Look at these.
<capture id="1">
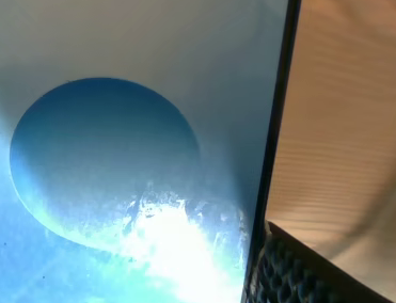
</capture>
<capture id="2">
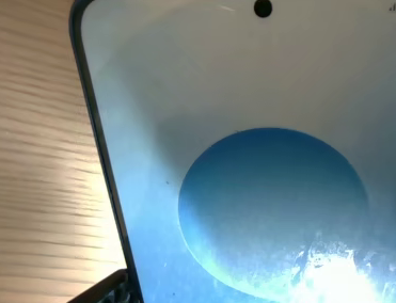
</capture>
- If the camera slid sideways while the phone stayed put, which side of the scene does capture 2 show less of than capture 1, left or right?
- Right
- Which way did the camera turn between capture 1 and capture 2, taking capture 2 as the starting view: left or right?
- Right
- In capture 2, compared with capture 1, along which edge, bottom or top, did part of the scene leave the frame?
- Bottom
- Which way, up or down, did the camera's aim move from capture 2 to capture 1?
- Down
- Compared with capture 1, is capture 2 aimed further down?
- No
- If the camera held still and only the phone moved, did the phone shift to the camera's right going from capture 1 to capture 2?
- Yes
